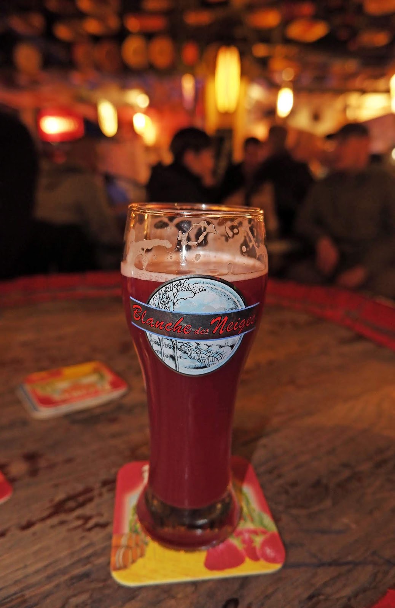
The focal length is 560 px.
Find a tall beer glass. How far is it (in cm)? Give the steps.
Position in the image: (192, 356)
Edge pixels: (187, 548), (195, 205)
Size in the image = sqrt((195 - 187)^2 + (548 - 205)^2) = 343 px
Actual size ≈ 19.3 cm
Distance from the camera = focal length * actual size / size in the image = 560 * 19.3 / 343 = 31.5 cm
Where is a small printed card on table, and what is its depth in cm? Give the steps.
Position in the image: (193, 565)
Edge pixels: (112, 540), (279, 535)
Size in the image = sqrt((279 - 112)^2 + (540 - 535)^2) = 167 px
Actual size ≈ 9.2 cm
Distance from the camera = focal length * actual size / size in the image = 560 * 9.2 / 167 = 30.9 cm
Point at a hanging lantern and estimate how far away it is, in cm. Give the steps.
Position in the image: (227, 78)
Edge pixels: (226, 111), (229, 46)
Size in the image = sqrt((229 - 226)^2 + (111 - 46)^2) = 65 px
Actual size ≈ 30.0 cm
Distance from the camera = focal length * actual size / size in the image = 560 * 30.0 / 65 = 258.5 cm
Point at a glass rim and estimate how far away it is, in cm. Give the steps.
Position in the image: (195, 209)
Edge pixels: (128, 207), (263, 212)
Size in the image = sqrt((263 - 128)^2 + (212 - 207)^2) = 135 px
Actual size ≈ 7.8 cm
Distance from the camera = focal length * actual size / size in the image = 560 * 7.8 / 135 = 32.4 cm
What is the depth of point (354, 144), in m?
1.512
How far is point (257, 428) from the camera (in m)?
0.410
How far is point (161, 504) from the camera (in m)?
0.340
